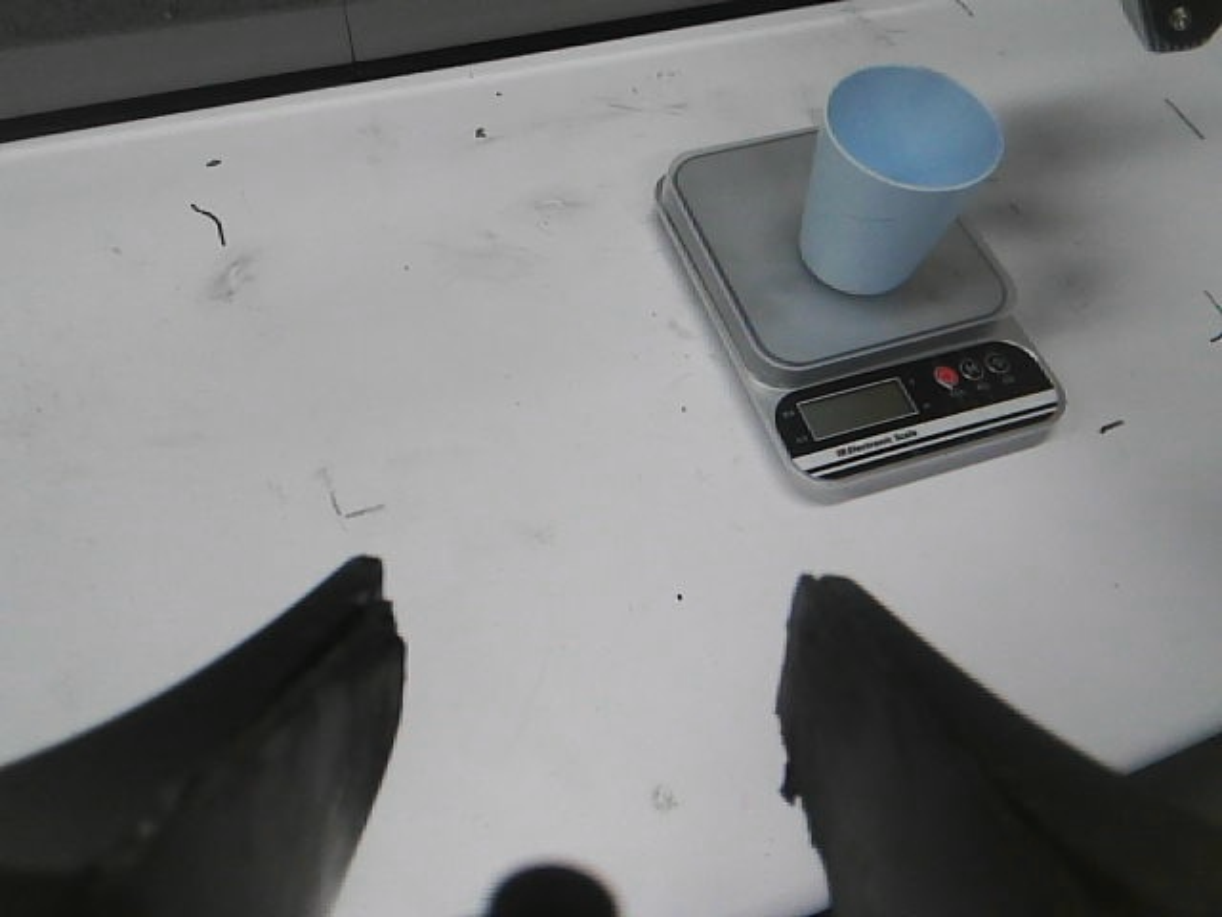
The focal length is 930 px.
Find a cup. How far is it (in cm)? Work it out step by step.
Pixel: (905, 144)
Edges: (822, 128), (948, 227)
Size in pixels = √((948 − 822)² + (227 − 128)²) = 160 px
True size ≈ 7.1 cm
Distance from the camera = focal length × true size ÷ size in pixels = 930 × 7.1 ÷ 160 = 41.3 cm
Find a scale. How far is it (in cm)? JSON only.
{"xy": [919, 381], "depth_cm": 44.6}
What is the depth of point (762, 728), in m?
0.374
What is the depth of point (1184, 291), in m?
0.521
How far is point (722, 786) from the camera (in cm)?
36.2
